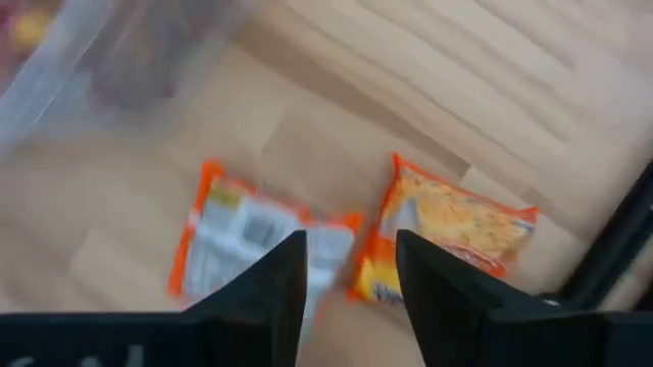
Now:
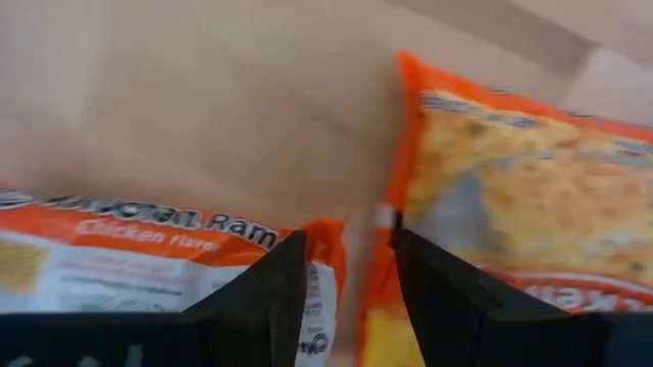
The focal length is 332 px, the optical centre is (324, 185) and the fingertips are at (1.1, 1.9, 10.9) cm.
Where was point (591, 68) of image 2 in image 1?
[467, 173]
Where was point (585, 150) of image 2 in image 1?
[453, 197]
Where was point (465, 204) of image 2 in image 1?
[410, 210]
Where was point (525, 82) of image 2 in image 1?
[443, 173]
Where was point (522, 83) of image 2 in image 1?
[441, 173]
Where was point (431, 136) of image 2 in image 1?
[401, 183]
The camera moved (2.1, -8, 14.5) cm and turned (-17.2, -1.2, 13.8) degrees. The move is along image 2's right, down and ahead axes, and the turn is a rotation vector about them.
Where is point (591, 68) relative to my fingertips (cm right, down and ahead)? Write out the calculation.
Same point in image 1: (467, 173)
Lens distortion: small
Without the rotation = (467, 173) rotated by (17.2, 1.2, -13.8) degrees = (466, 30)
Disparity in x = 466 - 591 = -125 px
Pixels from centre = 466 - 324 = 142 px
Depth = (focal length × move right - pixels from centre × move ahead) / disparity = (332 × 2.1 - 142 × 14.5) / (-125) = (697.2 - 2059) / (-125) = -1361.8 / (-125) = 10.9 cm
Right of the camera = (x - centre x) × depth / focal length = (591 - 324) × 10.9 / 332 = 8.8 cm
Down from the camera = (y - centre y) × depth / focal length = (68 - 185) × 10.9 / 332 = -3.8 cm
From the fingertips = (right, down, depth) - fingertips = (8.8, -3.8, 10.9) - (1.1, 1.9, 10.9) = (7.7, -5.7, 0.0) cm
Between the fingers? no
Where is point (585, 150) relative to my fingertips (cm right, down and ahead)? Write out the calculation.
Same point in image 1: (453, 197)
Lens distortion: small
Without the rotation = (453, 197) rotated by (17.2, 1.2, -13.8) degrees = (454, 61)
Disparity in x = 454 - 585 = -131 px
Pixels from centre = 454 - 324 = 130 px
Depth = (focal length × move right - pixels from centre × move ahead) / disparity = (332 × 2.1 - 130 × 14.5) / (-131) = (697.2 - 1885) / (-131) = -1187.8 / (-131) = 9.1 cm
Right of the camera = (x - centre x) × depth / focal length = (585 - 324) × 9.1 / 332 = 7.2 cm
Down from the camera = (y - centre y) × depth / focal length = (150 - 185) × 9.1 / 332 = -1.0 cm
From the fingertips = (right, down, depth) - fingertips = (7.2, -1.0, 9.1) - (1.1, 1.9, 10.9) = (6.1, -2.9, -1.8) cm
Between the fingers? no
